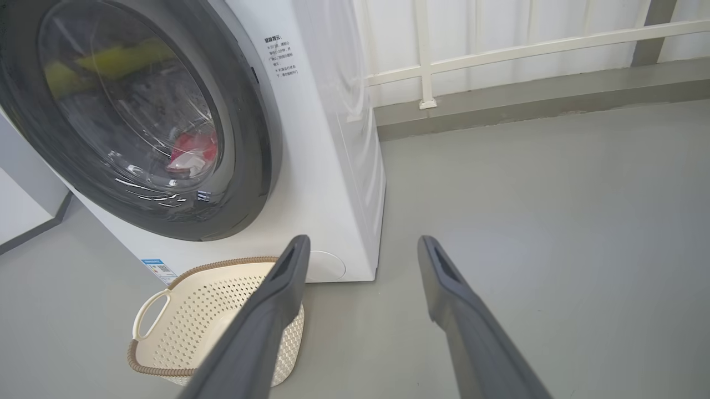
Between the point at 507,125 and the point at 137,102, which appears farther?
the point at 507,125

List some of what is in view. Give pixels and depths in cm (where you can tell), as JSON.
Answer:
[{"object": "white wall", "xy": [21, 204]}, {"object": "white railing", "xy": [527, 47], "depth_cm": 95.1}, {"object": "low grey kerb", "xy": [527, 95], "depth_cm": 101.4}]

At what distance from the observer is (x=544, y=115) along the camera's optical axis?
98.8cm

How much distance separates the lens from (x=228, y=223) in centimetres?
45.3

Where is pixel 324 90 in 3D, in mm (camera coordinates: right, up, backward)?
(-39, 149, -368)

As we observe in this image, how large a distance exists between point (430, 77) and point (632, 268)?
936mm

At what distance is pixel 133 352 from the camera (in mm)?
440

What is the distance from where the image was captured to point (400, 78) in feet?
3.49

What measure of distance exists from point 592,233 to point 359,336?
0.53 m

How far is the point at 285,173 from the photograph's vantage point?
425mm

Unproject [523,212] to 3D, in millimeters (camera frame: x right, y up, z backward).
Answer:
(412, -30, -653)

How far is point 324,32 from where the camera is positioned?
380 mm

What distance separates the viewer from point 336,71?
1.392 feet

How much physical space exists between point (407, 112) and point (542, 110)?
1.615ft

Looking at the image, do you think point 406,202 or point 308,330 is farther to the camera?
point 406,202

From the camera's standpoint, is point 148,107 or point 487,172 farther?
point 487,172

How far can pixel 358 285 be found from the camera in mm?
597

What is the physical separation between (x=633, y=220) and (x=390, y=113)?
2.732 ft
